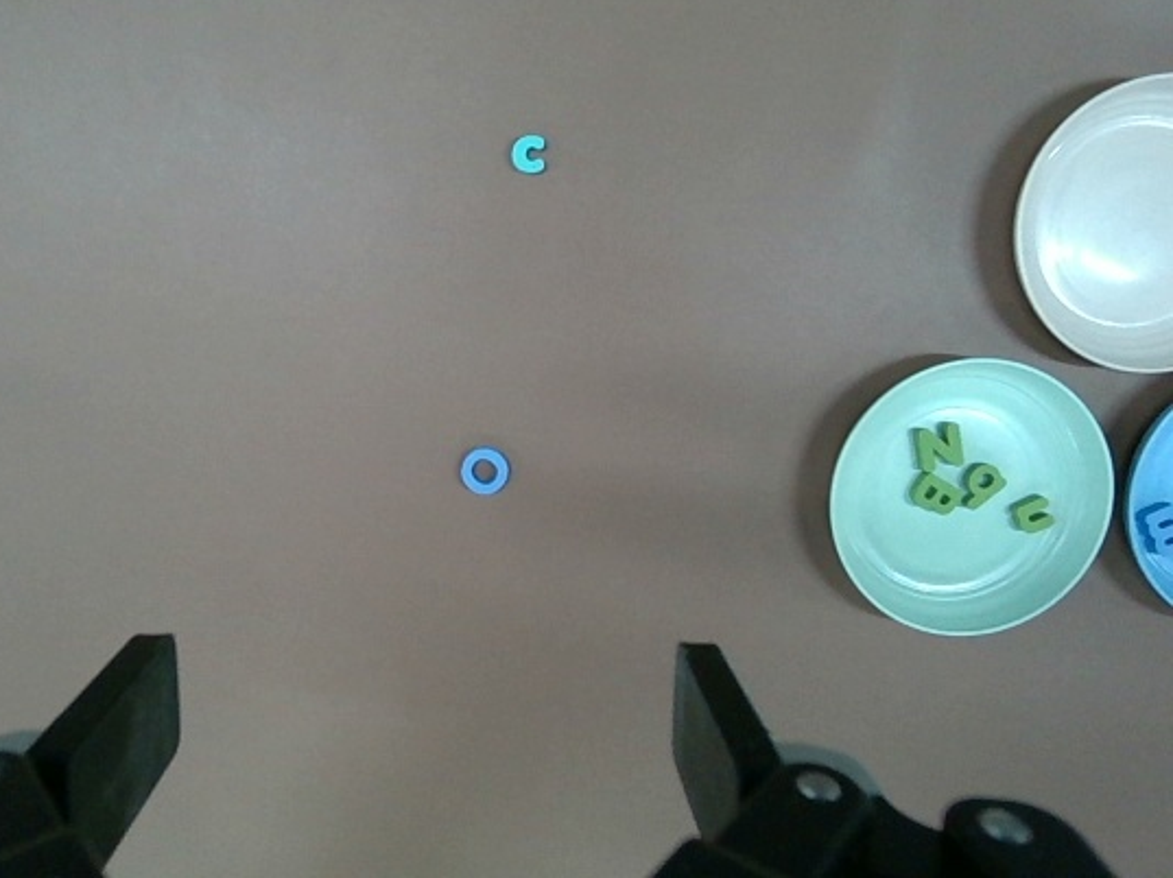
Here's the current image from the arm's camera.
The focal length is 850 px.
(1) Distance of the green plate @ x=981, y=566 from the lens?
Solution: Approximately 60.7 cm.
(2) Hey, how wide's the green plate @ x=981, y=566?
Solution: About 19.7 cm across.
